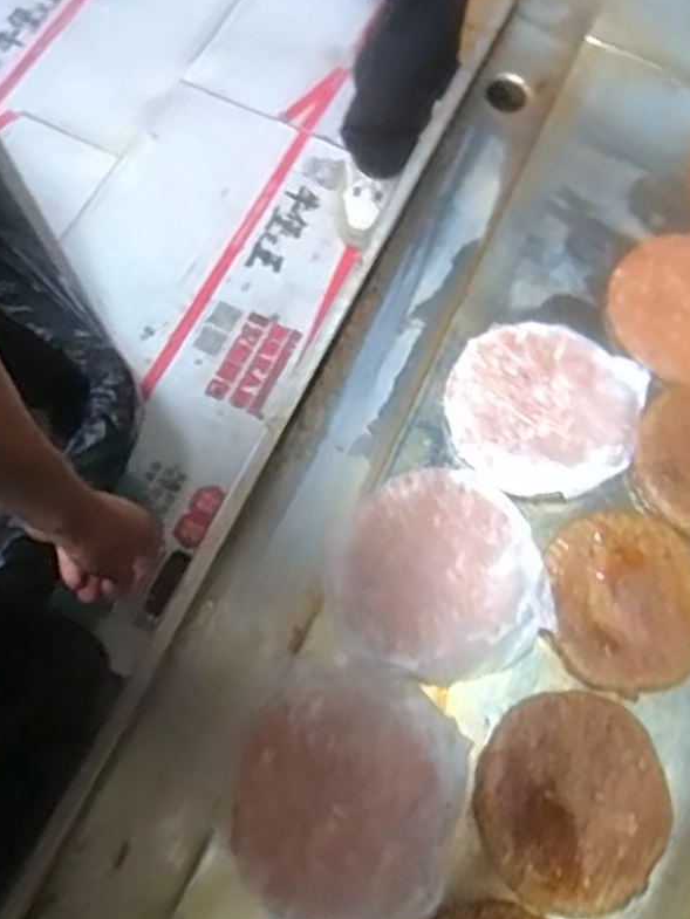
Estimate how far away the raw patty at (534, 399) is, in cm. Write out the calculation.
Endpoints: (443, 401), (645, 401)
True size ~ 11.8 cm
Apparent size = 645 - 443 = 202 px
Focal length ~ 880 px
Distance from the camera = focal length * true size / apparent size = 880 * 11.8 / 202 = 51.4 cm
